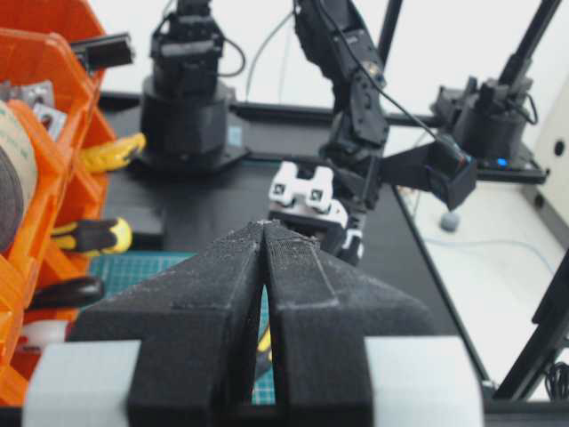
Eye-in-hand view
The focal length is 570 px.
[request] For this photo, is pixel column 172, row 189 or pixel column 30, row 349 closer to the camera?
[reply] pixel column 30, row 349
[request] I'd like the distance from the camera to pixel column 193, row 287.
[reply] 6.9 centimeters
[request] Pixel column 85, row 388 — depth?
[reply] 5.0 centimeters
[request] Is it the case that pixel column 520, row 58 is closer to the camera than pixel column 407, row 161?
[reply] no
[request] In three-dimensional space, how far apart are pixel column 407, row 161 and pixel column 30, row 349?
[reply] 34.9 centimeters
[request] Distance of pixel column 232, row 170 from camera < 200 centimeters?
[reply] yes
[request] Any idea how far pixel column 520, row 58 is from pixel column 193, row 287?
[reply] 69.6 centimeters
